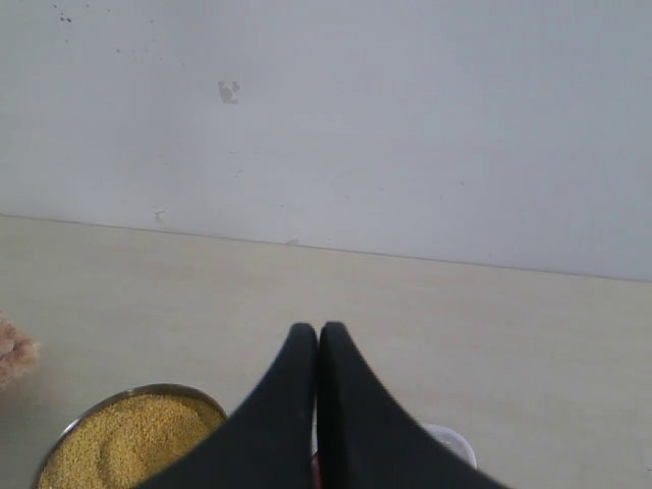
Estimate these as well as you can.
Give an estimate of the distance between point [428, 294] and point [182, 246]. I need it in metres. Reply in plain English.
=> roughly 0.376 m
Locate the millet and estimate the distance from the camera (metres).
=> [127, 441], 0.414 m
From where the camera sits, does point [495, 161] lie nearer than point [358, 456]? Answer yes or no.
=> No.
